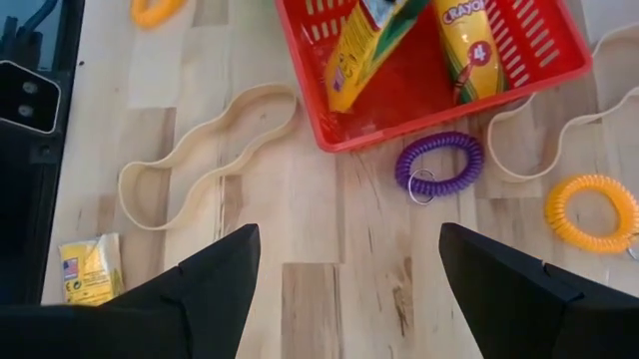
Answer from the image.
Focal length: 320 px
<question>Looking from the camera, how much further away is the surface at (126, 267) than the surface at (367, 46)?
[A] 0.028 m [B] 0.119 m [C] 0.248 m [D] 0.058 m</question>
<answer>D</answer>
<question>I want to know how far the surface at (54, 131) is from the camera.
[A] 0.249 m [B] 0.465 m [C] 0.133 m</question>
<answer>A</answer>
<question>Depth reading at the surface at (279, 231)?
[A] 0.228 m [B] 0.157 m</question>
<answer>A</answer>
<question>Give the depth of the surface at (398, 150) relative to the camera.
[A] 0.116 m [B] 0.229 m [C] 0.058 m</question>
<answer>B</answer>
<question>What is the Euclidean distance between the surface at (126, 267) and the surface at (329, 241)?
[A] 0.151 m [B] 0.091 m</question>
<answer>A</answer>
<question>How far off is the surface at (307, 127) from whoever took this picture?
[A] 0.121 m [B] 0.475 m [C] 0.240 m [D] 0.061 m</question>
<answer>C</answer>
